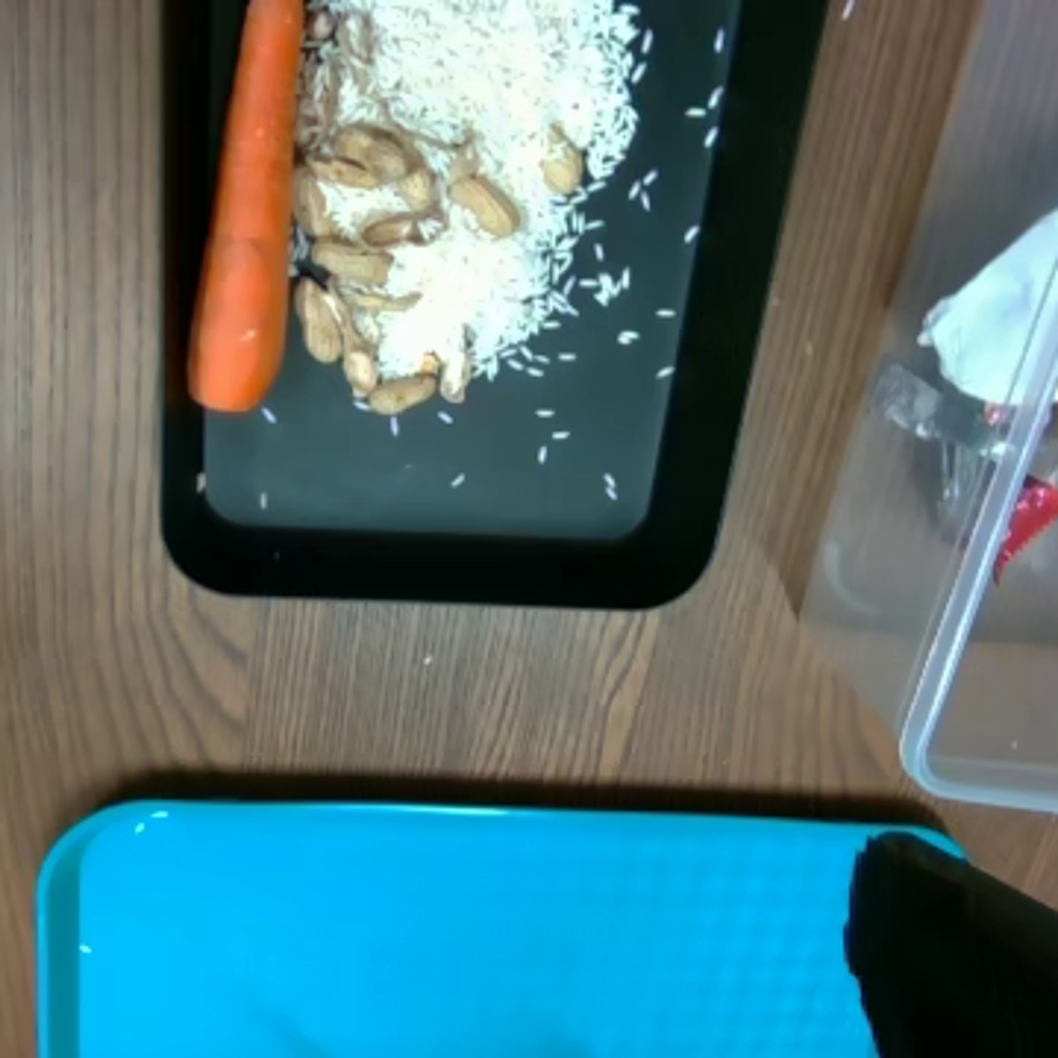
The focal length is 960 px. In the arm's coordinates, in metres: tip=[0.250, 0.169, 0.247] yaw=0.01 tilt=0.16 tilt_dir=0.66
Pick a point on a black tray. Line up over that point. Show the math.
Black tray: at (360, 530)
Spot straight below the gripper: (311, 372)
Error right in the picture: about 0.016 m
Error up in the picture: about -0.060 m
Picture right, in the arm's axes = (cos(yaw), sin(yaw)) = (cos(0.01), sin(0.01)) = (1.000, 0.010)
Picture up, in the arm's axes = (-sin(yaw), cos(yaw)) = (-0.010, 1.000)
Move = error right * picture right + error up * picture up = 0.016 * (1.000, 0.010) + (-0.060) * (-0.010, 1.000) = (0.017, -0.060) m
Goal = tip + move = (0.250, 0.169) + (0.017, -0.060) = (0.267, 0.109) m
Distance to move = sqrt(0.017^2 + (-0.060)^2) = 0.062 m
Lined up already (within 0.02 m)? 0.062 >= 0.02, so no
